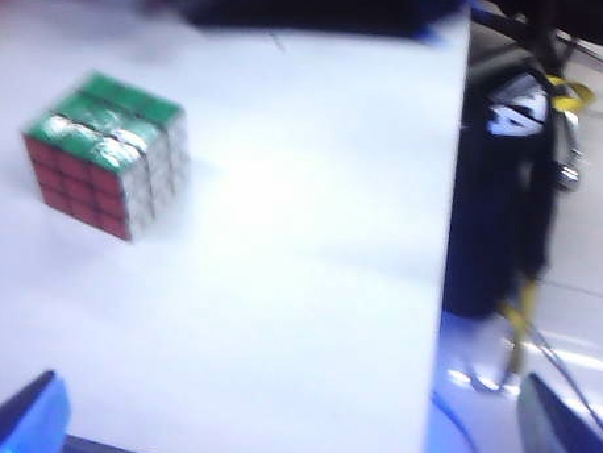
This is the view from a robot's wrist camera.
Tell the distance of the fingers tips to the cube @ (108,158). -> 22.7 centimeters
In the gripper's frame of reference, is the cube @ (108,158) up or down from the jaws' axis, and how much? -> down by 7.0 centimeters
